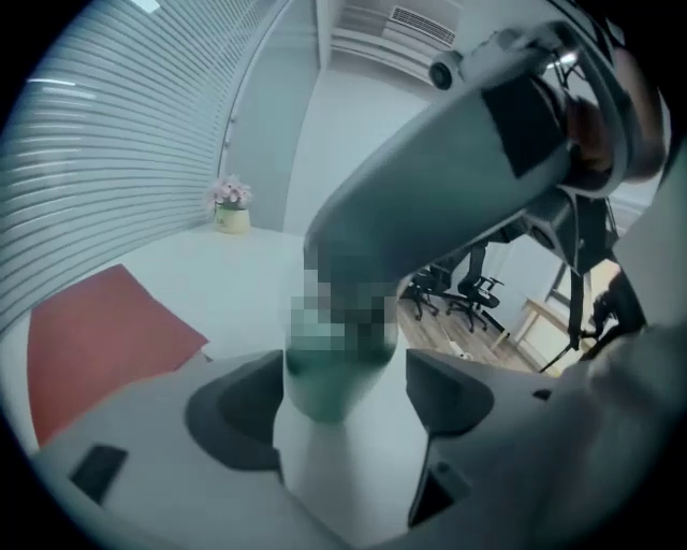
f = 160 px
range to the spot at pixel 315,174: 152.4cm
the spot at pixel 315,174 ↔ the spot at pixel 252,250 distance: 150.1cm
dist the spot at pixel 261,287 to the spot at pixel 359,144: 191.4cm
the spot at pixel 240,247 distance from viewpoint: 38.5cm
